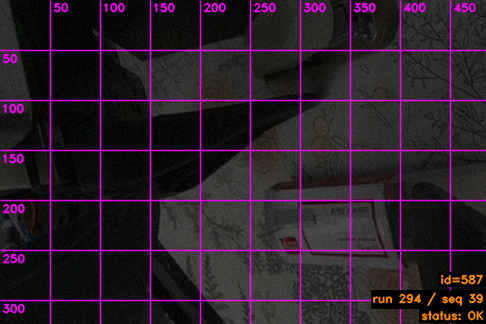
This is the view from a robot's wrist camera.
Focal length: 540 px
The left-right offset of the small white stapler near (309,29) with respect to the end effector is 1 cm to the right.
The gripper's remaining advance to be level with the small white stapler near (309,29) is 8 cm.
